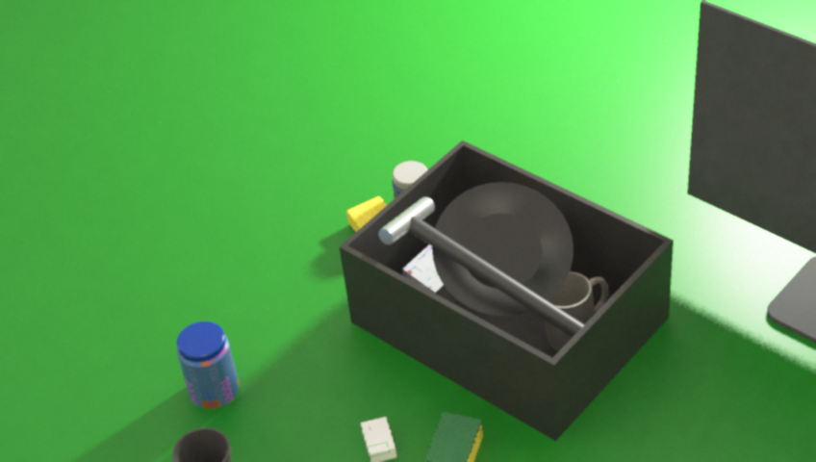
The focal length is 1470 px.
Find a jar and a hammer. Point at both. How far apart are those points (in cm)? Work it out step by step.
Jar: pixel (207, 365), depth ≈ 216.7 cm
Hammer: pixel (474, 264), depth ≈ 218.5 cm
Difference in the image plane ≈ 42.1 cm
Depth difference = 218.5 - 216.7 = 1.8 cm
Straight-line distance = sqrt(difference in the image plane^2 + depth difference^2) = sqrt(42.1^2 + 1.8^2) = 42.1 cm
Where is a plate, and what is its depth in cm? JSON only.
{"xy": [506, 243], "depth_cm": 224.4}
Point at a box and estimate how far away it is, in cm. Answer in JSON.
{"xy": [378, 440], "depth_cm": 214.1}
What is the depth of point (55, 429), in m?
2.23
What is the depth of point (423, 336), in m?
2.22
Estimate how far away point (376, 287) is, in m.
2.22
